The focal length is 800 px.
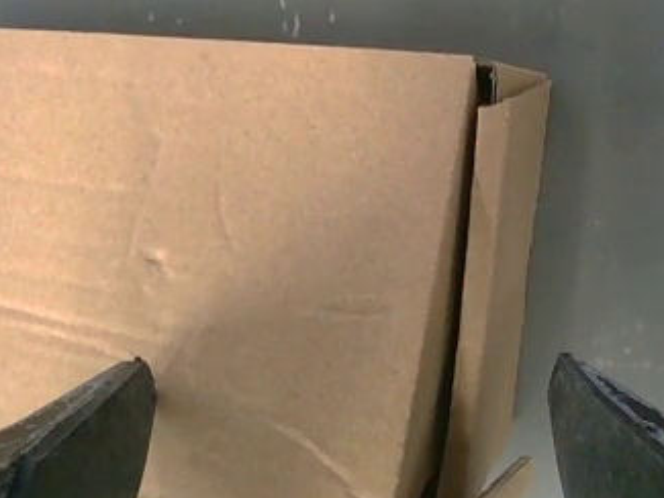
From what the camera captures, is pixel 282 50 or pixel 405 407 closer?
pixel 405 407

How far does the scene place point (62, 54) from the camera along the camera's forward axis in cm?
17.6

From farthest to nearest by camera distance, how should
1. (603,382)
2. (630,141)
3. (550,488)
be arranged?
(550,488) > (630,141) > (603,382)

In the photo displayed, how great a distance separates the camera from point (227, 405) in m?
0.146

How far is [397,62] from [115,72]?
2.43 inches

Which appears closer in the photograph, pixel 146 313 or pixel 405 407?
pixel 405 407

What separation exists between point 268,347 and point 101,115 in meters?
0.063

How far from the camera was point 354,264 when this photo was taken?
141mm

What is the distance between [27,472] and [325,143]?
78 mm

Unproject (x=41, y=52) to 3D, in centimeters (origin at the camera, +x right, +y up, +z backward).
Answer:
(-6.3, 4.3, -17.8)

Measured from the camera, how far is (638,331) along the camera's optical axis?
0.187m

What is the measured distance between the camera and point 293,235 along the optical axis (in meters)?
0.147

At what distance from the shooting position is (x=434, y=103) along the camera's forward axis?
5.55 inches

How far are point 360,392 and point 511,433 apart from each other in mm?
86

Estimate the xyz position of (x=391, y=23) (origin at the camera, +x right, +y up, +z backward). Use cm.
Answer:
(1.5, 5.5, -19.6)

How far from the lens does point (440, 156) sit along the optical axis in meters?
0.139

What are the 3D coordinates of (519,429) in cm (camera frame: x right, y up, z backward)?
(5.0, -4.8, -20.7)

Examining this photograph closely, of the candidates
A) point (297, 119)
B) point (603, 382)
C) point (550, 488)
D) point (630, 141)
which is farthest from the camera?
point (550, 488)

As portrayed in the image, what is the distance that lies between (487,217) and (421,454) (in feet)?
0.143

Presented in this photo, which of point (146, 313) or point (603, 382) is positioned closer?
point (603, 382)

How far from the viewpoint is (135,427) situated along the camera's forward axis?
5.39 inches

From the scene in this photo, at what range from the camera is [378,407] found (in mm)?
135

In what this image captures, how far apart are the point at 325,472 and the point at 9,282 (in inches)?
3.12
